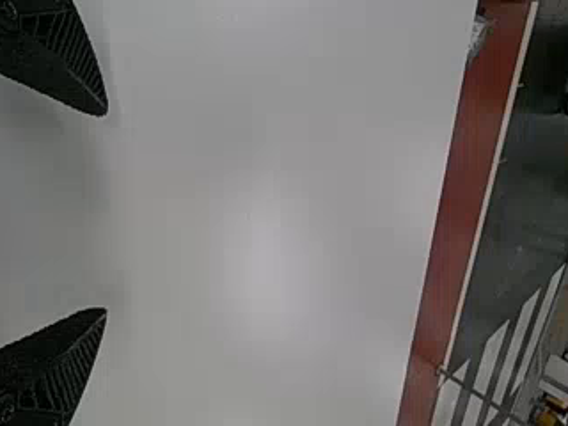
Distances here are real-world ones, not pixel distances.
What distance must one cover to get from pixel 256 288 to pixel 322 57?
0.596ft

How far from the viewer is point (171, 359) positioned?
10.72 inches

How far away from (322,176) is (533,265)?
4824 mm

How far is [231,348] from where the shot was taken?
12.29 inches

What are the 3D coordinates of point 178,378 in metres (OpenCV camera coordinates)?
(-0.080, 0.125, 0.284)

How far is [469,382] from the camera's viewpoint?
3988 mm

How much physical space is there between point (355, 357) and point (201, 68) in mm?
381

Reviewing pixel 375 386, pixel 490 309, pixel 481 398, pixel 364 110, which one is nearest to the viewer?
pixel 364 110

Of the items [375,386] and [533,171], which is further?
[533,171]

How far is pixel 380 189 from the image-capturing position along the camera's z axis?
382mm

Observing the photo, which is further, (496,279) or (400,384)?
(496,279)

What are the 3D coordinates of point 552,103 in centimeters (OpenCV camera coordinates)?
(213.2, -87.0, 316.9)

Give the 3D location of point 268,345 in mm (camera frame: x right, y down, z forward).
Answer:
(-14, 119, 345)

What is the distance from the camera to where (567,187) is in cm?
422.2

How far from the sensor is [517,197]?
3282 millimetres

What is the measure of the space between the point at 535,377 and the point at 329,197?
24.776 feet

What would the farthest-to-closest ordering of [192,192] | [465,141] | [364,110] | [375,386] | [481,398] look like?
[481,398] > [465,141] > [375,386] > [364,110] > [192,192]

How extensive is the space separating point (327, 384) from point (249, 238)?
0.246m

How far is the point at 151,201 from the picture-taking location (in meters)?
0.223

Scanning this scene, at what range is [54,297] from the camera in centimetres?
20.2

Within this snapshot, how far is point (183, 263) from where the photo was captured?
0.253 m

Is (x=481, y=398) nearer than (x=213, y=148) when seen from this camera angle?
No

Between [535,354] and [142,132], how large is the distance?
276.91 inches
